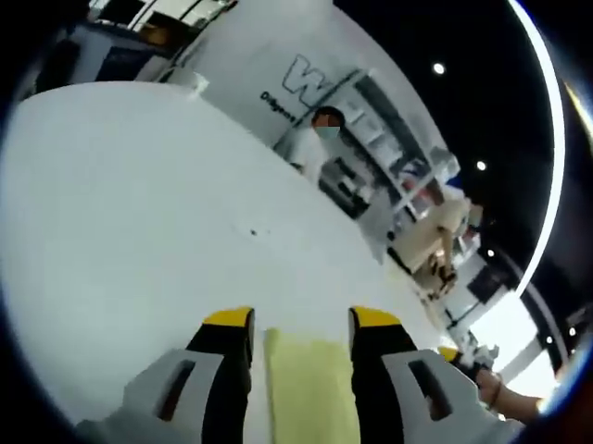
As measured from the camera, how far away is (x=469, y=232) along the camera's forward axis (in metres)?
3.63

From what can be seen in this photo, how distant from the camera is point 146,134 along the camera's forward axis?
0.739 ft

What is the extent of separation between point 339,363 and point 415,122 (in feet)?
10.40

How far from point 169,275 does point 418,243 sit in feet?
4.79

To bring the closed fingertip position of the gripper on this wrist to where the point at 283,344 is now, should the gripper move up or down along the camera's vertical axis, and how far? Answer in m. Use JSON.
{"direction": "down", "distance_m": 0.076}

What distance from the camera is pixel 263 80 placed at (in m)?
1.87

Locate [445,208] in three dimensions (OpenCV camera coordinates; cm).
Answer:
(104.4, -10.3, 115.4)

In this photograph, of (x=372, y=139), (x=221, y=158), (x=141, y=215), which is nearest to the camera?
(x=141, y=215)

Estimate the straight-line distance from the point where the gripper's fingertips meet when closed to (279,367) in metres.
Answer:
0.09

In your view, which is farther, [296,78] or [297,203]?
[296,78]

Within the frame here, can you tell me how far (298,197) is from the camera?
58.9 centimetres

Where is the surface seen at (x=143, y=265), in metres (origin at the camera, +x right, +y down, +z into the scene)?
(-0.133, 0.036, 0.123)

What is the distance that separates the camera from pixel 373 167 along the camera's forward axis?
2.69 meters

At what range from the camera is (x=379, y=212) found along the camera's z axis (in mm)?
2138

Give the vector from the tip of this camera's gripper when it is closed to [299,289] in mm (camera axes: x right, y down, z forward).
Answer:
(0, 45, 145)

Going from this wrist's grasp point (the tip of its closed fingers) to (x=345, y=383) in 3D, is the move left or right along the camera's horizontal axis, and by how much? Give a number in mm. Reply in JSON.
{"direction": "right", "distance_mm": 57}

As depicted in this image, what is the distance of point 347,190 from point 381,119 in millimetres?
1163

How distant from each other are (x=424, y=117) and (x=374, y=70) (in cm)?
107.3

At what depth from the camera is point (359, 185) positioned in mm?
2519

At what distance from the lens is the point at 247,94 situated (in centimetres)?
194.3

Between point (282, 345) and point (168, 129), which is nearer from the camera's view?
point (282, 345)

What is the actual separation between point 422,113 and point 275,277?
323.7cm

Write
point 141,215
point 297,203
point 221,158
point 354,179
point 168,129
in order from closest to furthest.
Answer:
point 141,215, point 168,129, point 221,158, point 297,203, point 354,179

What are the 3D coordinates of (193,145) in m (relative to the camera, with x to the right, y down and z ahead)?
(-0.210, -0.150, 0.321)

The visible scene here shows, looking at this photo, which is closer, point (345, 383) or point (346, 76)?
point (345, 383)

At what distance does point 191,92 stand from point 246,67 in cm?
186.9

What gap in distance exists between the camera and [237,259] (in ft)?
0.73
